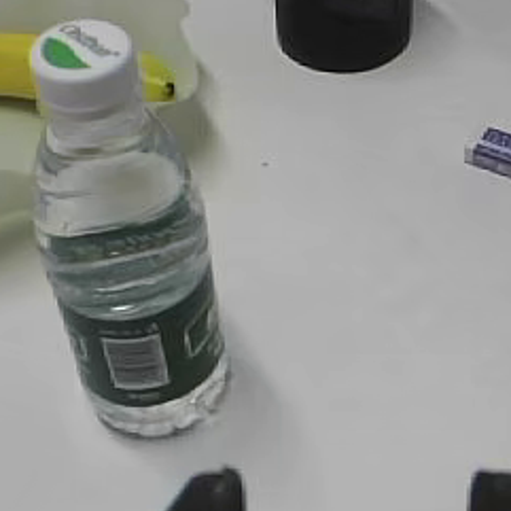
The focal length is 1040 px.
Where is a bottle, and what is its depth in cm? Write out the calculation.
Pixel: (119, 204)
Edges: (40, 250), (201, 204)
Apparent size = sqrt((201 - 40)^2 + (250 - 204)^2) = 167 px
True size ≈ 5.5 cm
Depth = focal length * true size / apparent size = 1040 * 5.5 / 167 = 34.3 cm
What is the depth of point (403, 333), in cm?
45.2
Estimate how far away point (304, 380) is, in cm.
43.6
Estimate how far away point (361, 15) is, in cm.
55.7
